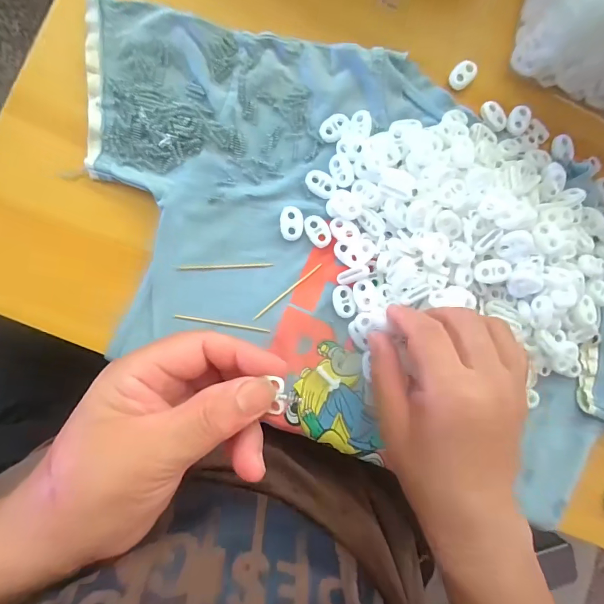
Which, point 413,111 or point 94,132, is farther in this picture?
point 413,111

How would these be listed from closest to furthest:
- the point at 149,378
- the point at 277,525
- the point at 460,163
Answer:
1. the point at 149,378
2. the point at 277,525
3. the point at 460,163

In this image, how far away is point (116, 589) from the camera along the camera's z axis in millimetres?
166

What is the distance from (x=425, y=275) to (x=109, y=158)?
0.711ft

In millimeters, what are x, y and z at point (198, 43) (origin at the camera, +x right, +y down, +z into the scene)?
(-68, -169, 255)

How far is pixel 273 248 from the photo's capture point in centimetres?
26.4

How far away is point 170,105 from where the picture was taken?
0.25m

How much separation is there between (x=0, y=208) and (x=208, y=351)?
0.608ft

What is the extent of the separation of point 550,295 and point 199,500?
9.83 inches

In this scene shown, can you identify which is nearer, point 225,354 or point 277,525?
point 225,354

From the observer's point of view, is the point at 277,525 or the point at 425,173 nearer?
the point at 277,525

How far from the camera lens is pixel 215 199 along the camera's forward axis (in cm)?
25.8

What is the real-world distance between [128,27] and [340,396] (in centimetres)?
27.9

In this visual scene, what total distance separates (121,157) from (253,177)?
8.5cm

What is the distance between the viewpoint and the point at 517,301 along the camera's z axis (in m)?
0.27

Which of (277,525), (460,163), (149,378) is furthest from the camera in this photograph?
(460,163)

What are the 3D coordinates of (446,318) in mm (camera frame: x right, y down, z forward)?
(82, 10, 222)

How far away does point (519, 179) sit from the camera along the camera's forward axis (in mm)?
260

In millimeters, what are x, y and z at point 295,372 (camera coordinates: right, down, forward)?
(-4, 48, 262)

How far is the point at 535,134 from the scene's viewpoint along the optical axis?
28.8cm

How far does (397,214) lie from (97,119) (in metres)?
0.20

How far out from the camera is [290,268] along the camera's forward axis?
26.4 cm

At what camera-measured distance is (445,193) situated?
0.25m
